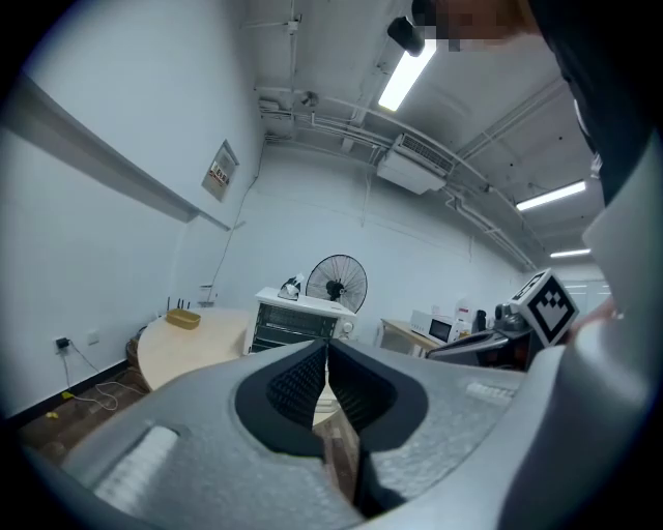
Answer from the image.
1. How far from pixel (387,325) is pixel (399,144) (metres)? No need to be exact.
That's roughly 2.4 m.
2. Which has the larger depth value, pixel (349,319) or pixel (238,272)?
Pixel (238,272) is deeper.
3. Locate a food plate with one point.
No food plate in view, so I can't say.
